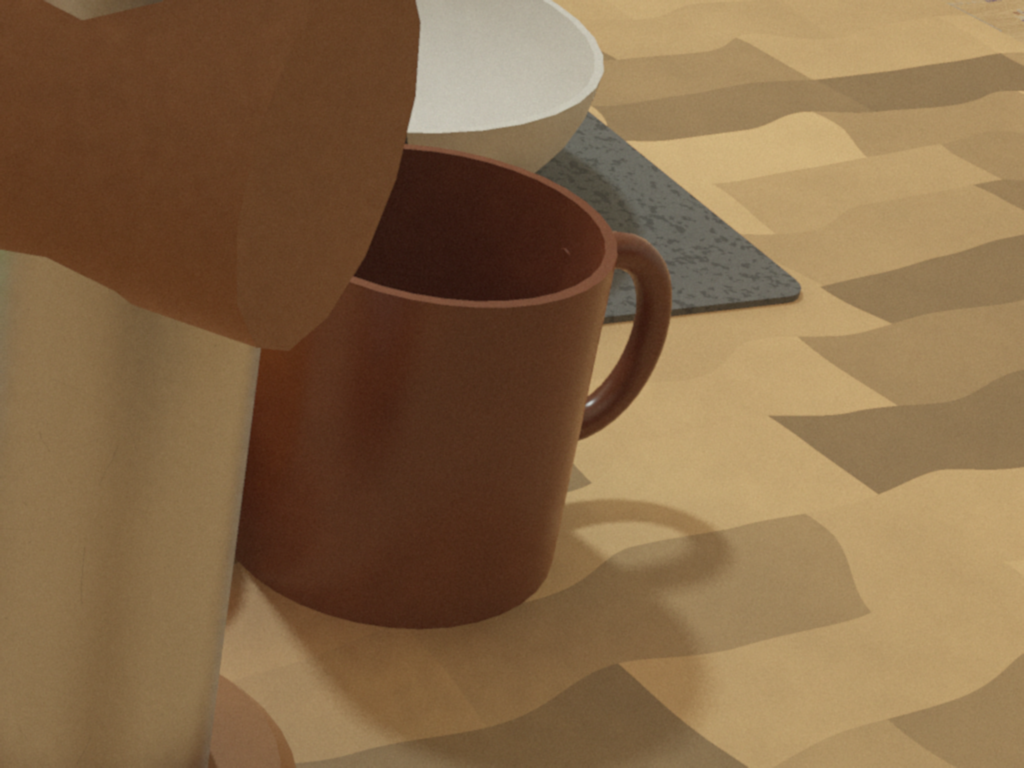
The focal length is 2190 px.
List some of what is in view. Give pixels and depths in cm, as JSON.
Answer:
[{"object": "mug", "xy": [444, 400], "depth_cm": 51.2}]

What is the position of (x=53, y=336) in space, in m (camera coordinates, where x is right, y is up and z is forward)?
(-0.075, 0.008, 0.356)

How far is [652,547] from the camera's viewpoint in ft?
1.952

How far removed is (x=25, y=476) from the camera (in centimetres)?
37.1

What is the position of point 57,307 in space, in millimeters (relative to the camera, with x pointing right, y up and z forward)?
(-73, 12, 354)

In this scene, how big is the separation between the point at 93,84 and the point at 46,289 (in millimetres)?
41

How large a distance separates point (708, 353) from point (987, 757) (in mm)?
199

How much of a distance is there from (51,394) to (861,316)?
0.429m

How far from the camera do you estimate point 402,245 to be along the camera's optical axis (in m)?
0.586

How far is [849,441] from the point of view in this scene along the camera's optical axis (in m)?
0.665

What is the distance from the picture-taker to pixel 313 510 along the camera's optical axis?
0.531 metres

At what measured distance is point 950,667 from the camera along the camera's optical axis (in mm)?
569

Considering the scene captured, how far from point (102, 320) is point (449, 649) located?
0.207m

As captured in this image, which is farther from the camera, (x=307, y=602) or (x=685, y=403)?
(x=685, y=403)

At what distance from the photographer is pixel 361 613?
541 mm

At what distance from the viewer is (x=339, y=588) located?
0.539 metres

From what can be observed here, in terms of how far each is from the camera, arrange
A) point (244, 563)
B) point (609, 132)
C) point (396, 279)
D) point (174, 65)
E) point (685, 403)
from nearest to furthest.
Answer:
point (174, 65)
point (244, 563)
point (396, 279)
point (685, 403)
point (609, 132)

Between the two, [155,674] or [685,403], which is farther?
[685,403]
